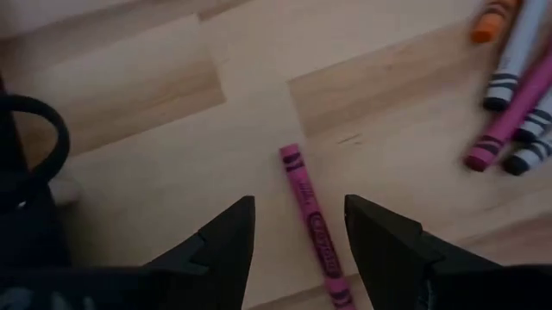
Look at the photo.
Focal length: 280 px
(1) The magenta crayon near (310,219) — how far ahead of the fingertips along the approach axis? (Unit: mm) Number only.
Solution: 11
